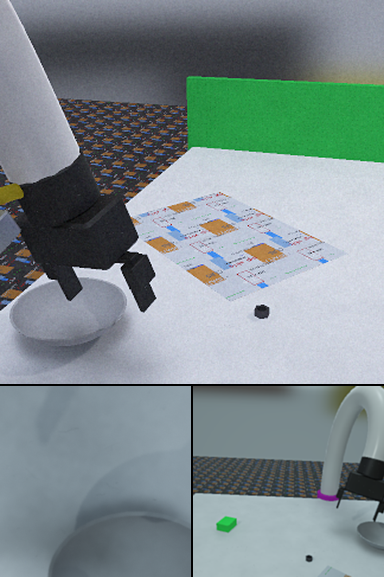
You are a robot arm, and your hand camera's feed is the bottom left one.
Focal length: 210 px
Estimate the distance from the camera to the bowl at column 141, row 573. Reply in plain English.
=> The camera sees the bowl at column 141, row 573 at a depth of 19 cm.
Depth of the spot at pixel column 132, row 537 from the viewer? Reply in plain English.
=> The spot at pixel column 132, row 537 appears at a camera distance of 18 cm.
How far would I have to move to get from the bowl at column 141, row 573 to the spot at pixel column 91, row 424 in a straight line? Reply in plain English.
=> The actual distance between the bowl at column 141, row 573 and the spot at pixel column 91, row 424 is close to 13 cm.
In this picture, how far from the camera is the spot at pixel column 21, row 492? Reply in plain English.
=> The camera sees the spot at pixel column 21, row 492 at a depth of 17 cm.
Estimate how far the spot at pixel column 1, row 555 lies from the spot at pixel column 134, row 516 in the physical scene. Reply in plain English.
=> The spot at pixel column 134, row 516 and the spot at pixel column 1, row 555 sit about 13 cm from each other.
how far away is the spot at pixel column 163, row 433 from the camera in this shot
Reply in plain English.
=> From the look of it, the spot at pixel column 163, row 433 is 17 cm from the camera.
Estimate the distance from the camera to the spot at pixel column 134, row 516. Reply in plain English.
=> The spot at pixel column 134, row 516 has a depth from the camera of 15 cm.
